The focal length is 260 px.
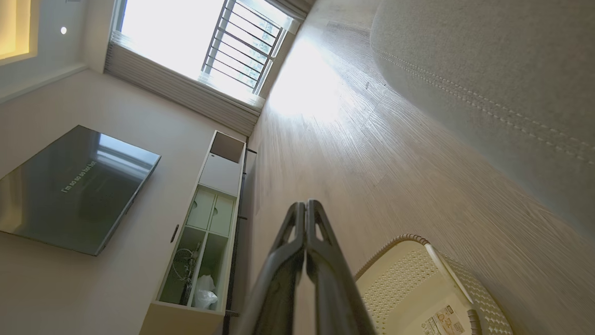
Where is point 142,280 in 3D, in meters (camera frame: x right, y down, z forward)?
(-0.916, 0.666, 1.528)

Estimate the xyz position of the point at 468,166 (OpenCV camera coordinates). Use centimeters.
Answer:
(36.8, -0.1, 54.4)

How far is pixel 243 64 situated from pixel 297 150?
229.2 cm

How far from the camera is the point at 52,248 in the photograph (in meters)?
1.421

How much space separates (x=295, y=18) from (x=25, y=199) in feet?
9.723

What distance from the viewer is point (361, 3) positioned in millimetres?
1467

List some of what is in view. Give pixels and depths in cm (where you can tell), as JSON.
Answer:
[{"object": "cabinet", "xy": [200, 235], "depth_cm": 162.5}, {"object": "window", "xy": [205, 38]}, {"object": "basket", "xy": [434, 297], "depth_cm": 50.1}, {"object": "TV", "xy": [61, 188], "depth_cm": 164.7}]

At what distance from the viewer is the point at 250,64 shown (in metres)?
3.415

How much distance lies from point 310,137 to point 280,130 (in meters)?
0.804

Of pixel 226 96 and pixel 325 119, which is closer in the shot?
pixel 325 119

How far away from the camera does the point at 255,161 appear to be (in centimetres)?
269.2

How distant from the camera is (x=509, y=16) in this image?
18.2cm

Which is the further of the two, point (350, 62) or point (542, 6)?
point (350, 62)

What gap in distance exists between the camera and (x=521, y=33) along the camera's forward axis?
175 mm

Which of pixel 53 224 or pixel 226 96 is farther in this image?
pixel 226 96

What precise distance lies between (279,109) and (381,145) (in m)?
1.840

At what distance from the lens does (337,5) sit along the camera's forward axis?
1.914m

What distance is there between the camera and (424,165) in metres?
0.657
